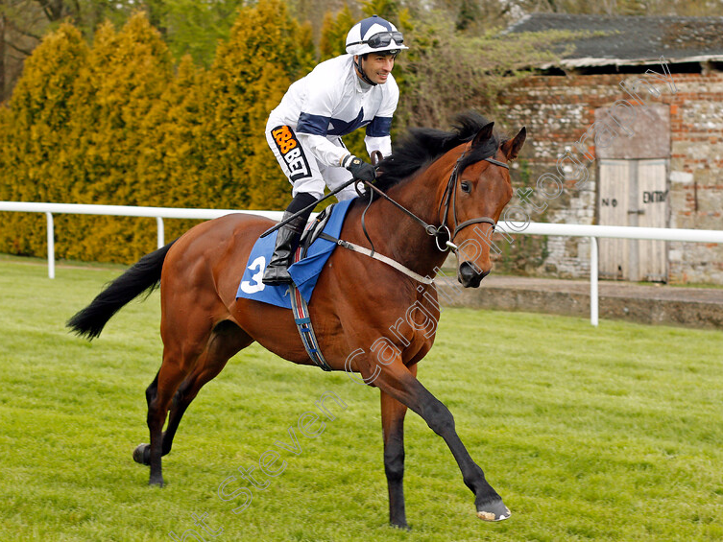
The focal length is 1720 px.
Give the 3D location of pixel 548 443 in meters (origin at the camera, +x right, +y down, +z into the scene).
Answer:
(1.01, 0.93, 9.27)

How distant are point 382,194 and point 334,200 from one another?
988 cm

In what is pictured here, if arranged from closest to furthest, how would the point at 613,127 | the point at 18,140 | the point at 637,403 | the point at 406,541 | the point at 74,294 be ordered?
the point at 406,541, the point at 637,403, the point at 74,294, the point at 613,127, the point at 18,140

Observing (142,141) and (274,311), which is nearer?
(274,311)

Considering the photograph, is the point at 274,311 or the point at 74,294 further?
the point at 74,294

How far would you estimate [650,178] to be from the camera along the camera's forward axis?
75.2 feet

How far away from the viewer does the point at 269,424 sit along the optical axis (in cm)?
996

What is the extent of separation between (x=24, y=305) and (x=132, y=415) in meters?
7.00

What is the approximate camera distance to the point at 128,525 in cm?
699

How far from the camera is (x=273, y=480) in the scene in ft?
26.9

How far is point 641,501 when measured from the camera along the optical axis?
759 centimetres

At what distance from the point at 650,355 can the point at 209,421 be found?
4.66 metres

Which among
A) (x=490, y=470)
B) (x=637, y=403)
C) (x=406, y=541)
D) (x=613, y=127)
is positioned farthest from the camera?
(x=613, y=127)

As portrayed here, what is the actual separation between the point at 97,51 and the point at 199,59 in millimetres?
11313

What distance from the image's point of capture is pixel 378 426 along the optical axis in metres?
10.0

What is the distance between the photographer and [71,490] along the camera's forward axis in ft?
25.2

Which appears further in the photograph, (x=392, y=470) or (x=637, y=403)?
(x=637, y=403)

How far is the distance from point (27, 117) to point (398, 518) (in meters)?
20.1

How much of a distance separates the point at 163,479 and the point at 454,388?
3.68m

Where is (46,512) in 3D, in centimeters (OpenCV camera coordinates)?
(-131, 100, 712)

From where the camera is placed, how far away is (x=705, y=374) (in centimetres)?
1232

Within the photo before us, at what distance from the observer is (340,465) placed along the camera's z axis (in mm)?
8531

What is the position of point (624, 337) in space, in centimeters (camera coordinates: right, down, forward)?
(229, 58, 1496)
